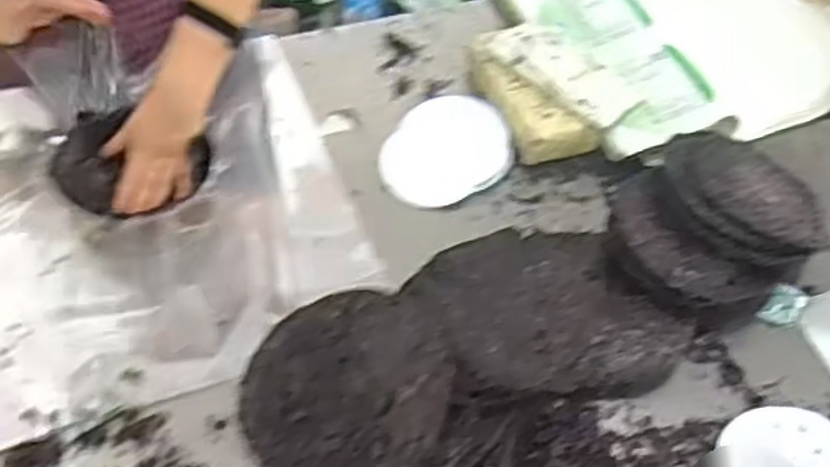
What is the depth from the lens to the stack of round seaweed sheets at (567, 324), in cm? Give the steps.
Edges: (429, 314), (694, 325)
True size across the view ≈ 27.2 cm
Size in pixels = √((694 − 429)² + (325 − 314)²) = 265 px
Focal length ≈ 820 px
Distance from the camera = focal length × true size / size in pixels = 820 × 27.2 / 265 = 84.2 cm
